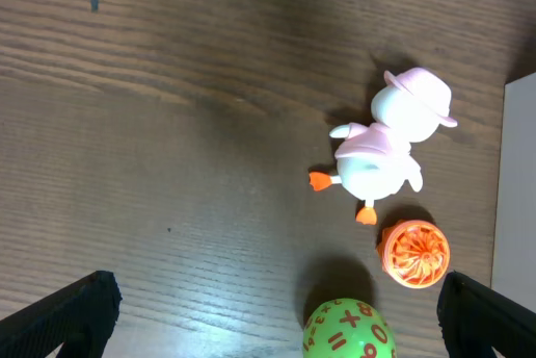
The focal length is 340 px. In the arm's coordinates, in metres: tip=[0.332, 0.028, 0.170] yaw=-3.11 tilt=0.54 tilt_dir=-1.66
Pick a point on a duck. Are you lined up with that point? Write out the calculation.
Duck: at (377, 164)
Where the gripper would land: (254, 230)
Offset right in the image ≈ 0.084 m
Offset up in the image ≈ 0.049 m
Image right, in the arm's axes = (cos(yaw), sin(yaw)) = (cos(-3.11), sin(-3.11)) = (-1.000, -0.032)
Image up, in the arm's axes = (-sin(yaw), cos(yaw)) = (0.032, -1.000)
Move = offset right · image right + offset up · image up = 0.084 · (-1.000, -0.032) + 0.049 · (0.032, -1.000) = (-0.082, -0.052) m
New position = tip + move = (0.332, 0.028) + (-0.082, -0.052) = (0.250, -0.024) m
Distance to move = √((-0.082)² + (-0.052)²) = 0.097 m
Lined up (within 0.02 m)? 0.097 ≥ 0.02, so no
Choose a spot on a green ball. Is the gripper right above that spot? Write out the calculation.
Green ball: at (347, 330)
Where the gripper would land: (254, 230)
Offset right in the image ≈ 0.061 m
Offset up in the image ≈ -0.060 m
Image right, in the arm's axes = (cos(yaw), sin(yaw)) = (cos(-3.11), sin(-3.11)) = (-1.000, -0.032)
Image up, in the arm's axes = (-sin(yaw), cos(yaw)) = (0.032, -1.000)
Move = offset right · image right + offset up · image up = 0.061 · (-1.000, -0.032) + (-0.060) · (0.032, -1.000) = (-0.063, 0.058) m
New position = tip + move = (0.332, 0.028) + (-0.063, 0.058) = (0.269, 0.086) m
Distance to move = √((-0.063)² + 0.058²) = 0.086 m
Lined up (within 0.02 m)? 0.086 ≥ 0.02, so no
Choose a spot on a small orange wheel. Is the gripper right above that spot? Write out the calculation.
Small orange wheel: at (413, 249)
Where the gripper would land: (254, 230)
Offset right in the image ≈ 0.122 m
Offset up in the image ≈ -0.012 m
Image right, in the arm's axes = (cos(yaw), sin(yaw)) = (cos(-3.11), sin(-3.11)) = (-1.000, -0.032)
Image up, in the arm's axes = (-sin(yaw), cos(yaw)) = (0.032, -1.000)
Move = offset right · image right + offset up · image up = 0.122 · (-1.000, -0.032) + (-0.012) · (0.032, -1.000) = (-0.122, 0.008) m
New position = tip + move = (0.332, 0.028) + (-0.122, 0.008) = (0.210, 0.036) m
Distance to move = √((-0.122)² + 0.008²) = 0.122 m
Lined up (within 0.02 m)? 0.122 ≥ 0.02, so no
